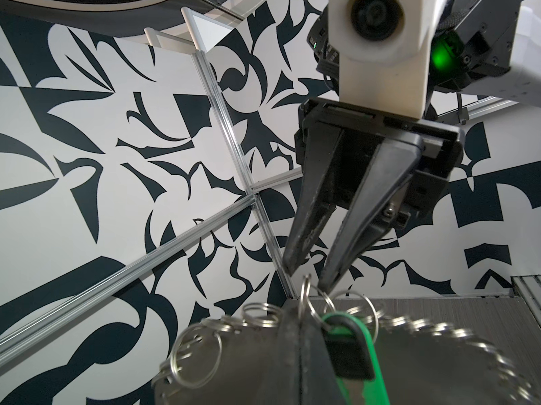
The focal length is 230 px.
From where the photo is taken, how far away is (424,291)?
2.235 ft

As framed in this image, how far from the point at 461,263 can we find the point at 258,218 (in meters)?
0.69

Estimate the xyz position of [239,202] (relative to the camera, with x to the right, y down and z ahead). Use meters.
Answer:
(-0.103, -0.002, 0.826)

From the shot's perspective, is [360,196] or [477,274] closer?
[360,196]

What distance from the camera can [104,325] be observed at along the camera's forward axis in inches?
20.48

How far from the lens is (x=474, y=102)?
46.7cm

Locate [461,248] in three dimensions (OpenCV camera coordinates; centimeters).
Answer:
(54.4, 12.4, 58.7)

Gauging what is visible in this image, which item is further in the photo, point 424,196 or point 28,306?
point 28,306

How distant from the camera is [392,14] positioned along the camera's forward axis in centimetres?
7.3

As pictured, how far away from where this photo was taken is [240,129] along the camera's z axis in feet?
2.83

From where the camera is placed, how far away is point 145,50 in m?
0.69

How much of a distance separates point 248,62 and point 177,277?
66.0 centimetres

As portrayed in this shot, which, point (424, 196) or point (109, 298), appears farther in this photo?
point (109, 298)

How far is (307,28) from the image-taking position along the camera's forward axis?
625 millimetres

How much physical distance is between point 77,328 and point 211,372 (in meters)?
0.35

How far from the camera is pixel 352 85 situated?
0.12m

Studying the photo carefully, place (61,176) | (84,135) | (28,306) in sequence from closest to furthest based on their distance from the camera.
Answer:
(28,306)
(61,176)
(84,135)

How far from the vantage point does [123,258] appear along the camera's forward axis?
56.2 cm

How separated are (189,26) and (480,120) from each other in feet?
3.64

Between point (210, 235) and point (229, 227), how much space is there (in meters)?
0.08

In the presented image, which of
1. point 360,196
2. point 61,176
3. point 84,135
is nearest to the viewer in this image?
point 360,196

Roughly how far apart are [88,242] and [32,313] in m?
0.13

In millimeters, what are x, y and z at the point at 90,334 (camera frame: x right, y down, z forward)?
(-347, 241, 501)
